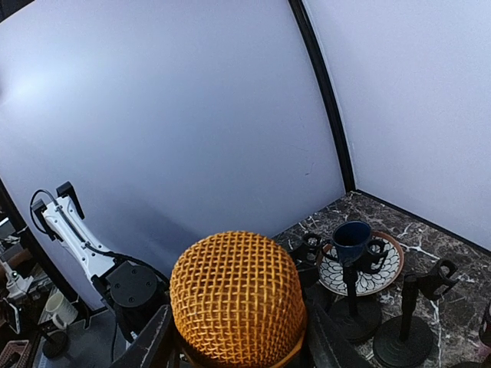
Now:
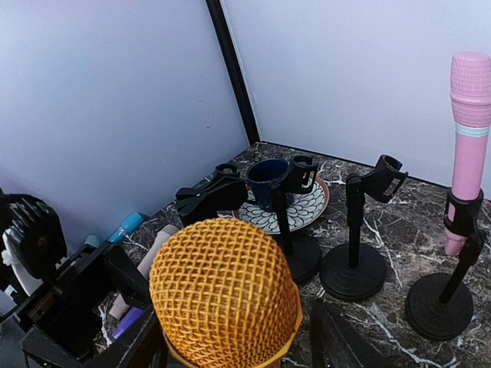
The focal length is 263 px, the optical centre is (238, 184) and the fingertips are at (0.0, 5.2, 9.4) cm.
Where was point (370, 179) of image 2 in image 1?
[424, 280]
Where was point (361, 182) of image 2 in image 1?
[416, 282]
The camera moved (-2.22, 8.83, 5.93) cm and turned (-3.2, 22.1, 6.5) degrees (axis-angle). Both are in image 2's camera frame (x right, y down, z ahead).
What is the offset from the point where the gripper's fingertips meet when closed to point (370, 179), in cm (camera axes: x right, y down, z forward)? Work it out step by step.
Same point in image 1: (424, 280)
Lens distortion: too large to triangulate
Depth ≈ 27.6 cm
Right of the camera ≈ 15.1 cm
Down from the camera ≈ -0.5 cm
Offset = (right, down, depth) - fingertips = (15.1, -0.5, 27.6) - (0.0, 5.2, 9.4) = (15.1, -5.7, 18.2) cm
Would closing now pinch that exact spot? no
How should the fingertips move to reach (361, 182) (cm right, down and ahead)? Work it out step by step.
Same point in image 1: (416, 282)
Lens distortion: too large to triangulate
Depth ≈ 27.7 cm
Right of the camera ≈ 14.0 cm
Down from the camera ≈ -0.2 cm
Offset = (right, down, depth) - fingertips = (14.0, -0.2, 27.7) - (0.0, 5.2, 9.4) = (14.0, -5.4, 18.3) cm
Would closing now pinch that exact spot? no
